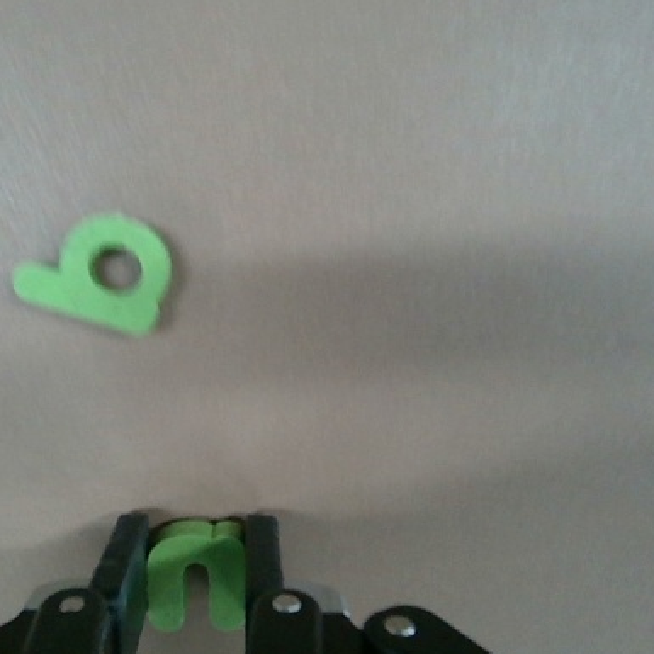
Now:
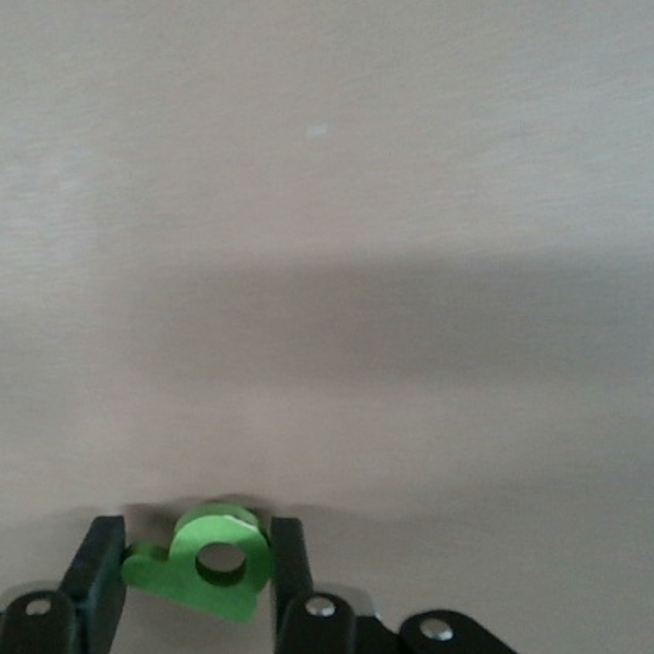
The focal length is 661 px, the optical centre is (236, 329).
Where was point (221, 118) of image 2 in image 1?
out of view
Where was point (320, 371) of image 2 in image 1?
[267, 28]
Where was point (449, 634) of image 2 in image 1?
on the gripper
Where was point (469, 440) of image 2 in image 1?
[439, 95]
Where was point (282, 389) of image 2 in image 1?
[228, 54]
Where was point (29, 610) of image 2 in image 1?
on the gripper
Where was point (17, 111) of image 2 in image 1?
out of view
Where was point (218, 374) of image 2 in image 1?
[156, 42]
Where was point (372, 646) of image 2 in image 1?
on the gripper
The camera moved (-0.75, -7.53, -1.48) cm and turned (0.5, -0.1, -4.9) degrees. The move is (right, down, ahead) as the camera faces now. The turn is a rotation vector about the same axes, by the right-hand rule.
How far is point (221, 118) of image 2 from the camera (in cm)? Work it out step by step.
In image 1: out of view, so can't triangulate
Depth ≈ 15.5 cm
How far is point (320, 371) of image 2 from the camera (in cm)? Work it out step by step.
In image 1: (267, 28)
Lens distortion: small
Corrected for the turn = (267, 28) rotated by (-0.5, 0.1, 4.9) degrees = (293, 39)
Shift in y = 39 - 371 = -332 px
Pixels from centre = 39 - 329 = -290 px
Depth = (focal length × move down - pixels from centre × move ahead) / shift = (661 × (-7.53) - (-290) × (-1.48)) / (-332) = (-4977.33 - 429.2) / (-332) = -5406.53 / (-332) = 16.3 cm
